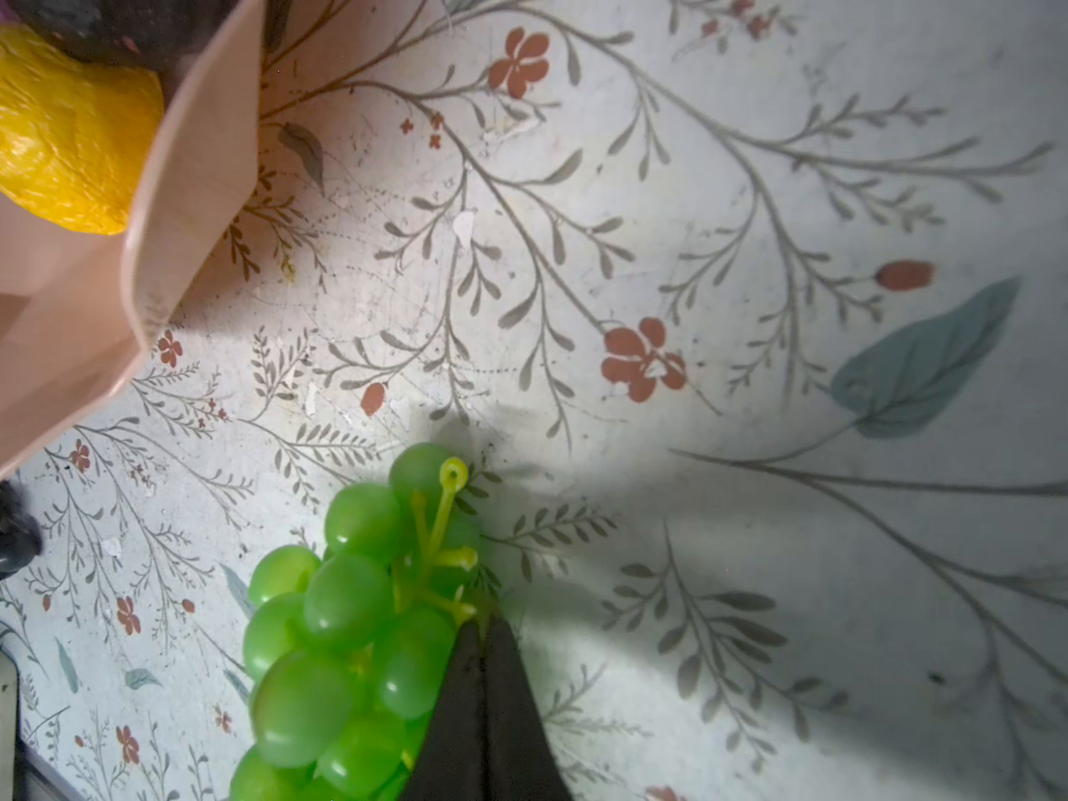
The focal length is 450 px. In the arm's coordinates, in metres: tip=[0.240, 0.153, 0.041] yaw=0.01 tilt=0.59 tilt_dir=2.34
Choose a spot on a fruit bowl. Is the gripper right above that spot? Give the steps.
Fruit bowl: pixel (19, 312)
Spot straight below the gripper: (529, 583)
Offset right in the picture ~ -0.190 m
Offset up in the picture ~ 0.074 m
Picture right, in the arm's axes = (cos(yaw), sin(yaw)) = (cos(0.01), sin(0.01)) = (1.000, 0.010)
Picture up, in the arm's axes = (-sin(yaw), cos(yaw)) = (-0.010, 1.000)
Move = offset right * picture right + offset up * picture up = -0.190 * (1.000, 0.010) + 0.074 * (-0.010, 1.000) = (-0.191, 0.072) m
New position = tip + move = (0.240, 0.153) + (-0.191, 0.072) = (0.049, 0.225) m
Distance to move = sqrt((-0.191)**2 + 0.072**2) = 0.204 m
Lined up (within 0.02 m)? 0.204 >= 0.02, so no
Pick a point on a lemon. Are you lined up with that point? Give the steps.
Lemon: pixel (50, 121)
Spot straight below the gripper: (529, 583)
Offset right in the picture ~ -0.124 m
Offset up in the picture ~ 0.118 m
Picture right, in the arm's axes = (cos(yaw), sin(yaw)) = (cos(0.01), sin(0.01)) = (1.000, 0.010)
Picture up, in the arm's axes = (-sin(yaw), cos(yaw)) = (-0.010, 1.000)
Move = offset right * picture right + offset up * picture up = -0.124 * (1.000, 0.010) + 0.118 * (-0.010, 1.000) = (-0.125, 0.117) m
New position = tip + move = (0.240, 0.153) + (-0.125, 0.117) = (0.115, 0.270) m
Distance to move = sqrt((-0.125)**2 + 0.117**2) = 0.171 m
Lined up (within 0.02 m)? 0.171 >= 0.02, so no
